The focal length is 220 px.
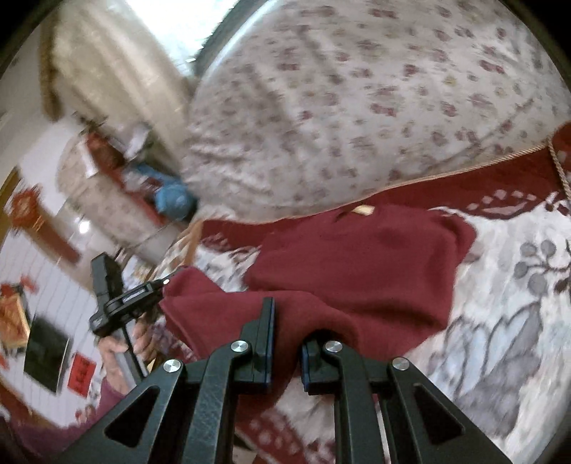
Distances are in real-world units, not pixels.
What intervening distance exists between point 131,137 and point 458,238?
150.0 cm

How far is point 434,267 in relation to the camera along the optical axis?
0.19 m

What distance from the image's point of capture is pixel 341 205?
49.5 centimetres

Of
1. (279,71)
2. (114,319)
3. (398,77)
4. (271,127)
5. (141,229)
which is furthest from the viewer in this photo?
(141,229)

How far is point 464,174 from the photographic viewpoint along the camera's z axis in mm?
268

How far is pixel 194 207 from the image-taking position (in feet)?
4.02

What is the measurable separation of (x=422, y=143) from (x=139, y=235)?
1.84 metres

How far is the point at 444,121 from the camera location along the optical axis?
25.3cm

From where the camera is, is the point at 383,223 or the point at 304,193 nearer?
the point at 383,223

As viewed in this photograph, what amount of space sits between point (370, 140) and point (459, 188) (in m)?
0.19

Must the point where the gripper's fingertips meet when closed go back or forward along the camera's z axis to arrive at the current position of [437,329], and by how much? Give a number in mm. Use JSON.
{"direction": "forward", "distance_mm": 36}

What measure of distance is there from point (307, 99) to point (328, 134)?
0.10 m

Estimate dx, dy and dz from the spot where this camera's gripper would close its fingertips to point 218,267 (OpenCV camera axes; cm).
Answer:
(-20.8, 3.3, 56.5)

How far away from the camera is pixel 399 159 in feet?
1.14

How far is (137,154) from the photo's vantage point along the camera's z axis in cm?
101.9

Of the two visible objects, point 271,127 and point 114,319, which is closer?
point 114,319

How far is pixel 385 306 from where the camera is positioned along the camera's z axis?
0.20 meters

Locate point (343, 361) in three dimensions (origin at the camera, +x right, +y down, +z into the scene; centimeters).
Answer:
(2.2, 4.1, 6.8)

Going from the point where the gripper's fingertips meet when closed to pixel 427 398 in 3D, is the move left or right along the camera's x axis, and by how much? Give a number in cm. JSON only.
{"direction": "right", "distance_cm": 4.5}

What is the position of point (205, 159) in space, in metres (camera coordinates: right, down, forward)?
(-0.308, -0.347, 0.796)

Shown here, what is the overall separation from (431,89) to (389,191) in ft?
0.75

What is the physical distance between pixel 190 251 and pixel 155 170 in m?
0.92

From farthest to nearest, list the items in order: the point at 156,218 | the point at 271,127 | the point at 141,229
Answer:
the point at 141,229 → the point at 156,218 → the point at 271,127

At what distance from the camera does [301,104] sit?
42.3cm

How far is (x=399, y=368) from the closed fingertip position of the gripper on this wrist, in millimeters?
80

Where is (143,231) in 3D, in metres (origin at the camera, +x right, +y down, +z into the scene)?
(-1.105, -0.111, 1.495)

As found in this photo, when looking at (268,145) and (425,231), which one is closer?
(425,231)
